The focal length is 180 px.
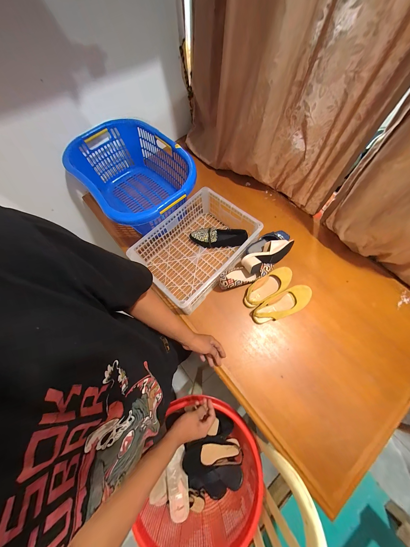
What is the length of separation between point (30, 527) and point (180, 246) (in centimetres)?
75.4

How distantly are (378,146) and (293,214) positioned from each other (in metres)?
0.372

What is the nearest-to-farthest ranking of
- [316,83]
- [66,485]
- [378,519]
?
[66,485] < [316,83] < [378,519]

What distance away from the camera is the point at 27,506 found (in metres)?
0.155

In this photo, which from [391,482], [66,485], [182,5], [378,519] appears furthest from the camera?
[391,482]

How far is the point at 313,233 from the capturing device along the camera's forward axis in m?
0.818

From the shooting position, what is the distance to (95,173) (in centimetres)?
94.8

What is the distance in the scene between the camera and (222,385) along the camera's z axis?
121.2 cm

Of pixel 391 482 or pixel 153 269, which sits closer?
pixel 153 269

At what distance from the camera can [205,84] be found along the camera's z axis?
736 mm

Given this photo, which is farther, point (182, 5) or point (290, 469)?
point (182, 5)

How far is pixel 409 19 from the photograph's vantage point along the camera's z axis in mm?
355

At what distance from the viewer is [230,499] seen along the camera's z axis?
0.740 m

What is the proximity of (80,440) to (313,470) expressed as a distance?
683 millimetres

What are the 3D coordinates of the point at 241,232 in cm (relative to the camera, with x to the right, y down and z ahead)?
(15.7, -17.6, 77.5)

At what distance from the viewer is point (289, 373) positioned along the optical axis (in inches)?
24.68

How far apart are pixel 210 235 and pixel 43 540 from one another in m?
0.771

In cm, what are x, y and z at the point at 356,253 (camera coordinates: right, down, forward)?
(64.0, -8.3, 76.2)

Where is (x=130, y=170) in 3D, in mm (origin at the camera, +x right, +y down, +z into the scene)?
(-412, -570, 1003)

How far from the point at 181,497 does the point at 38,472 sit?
75.3cm

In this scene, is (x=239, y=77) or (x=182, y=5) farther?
(x=182, y=5)

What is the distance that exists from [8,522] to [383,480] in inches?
70.41

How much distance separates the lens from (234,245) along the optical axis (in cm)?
80.2
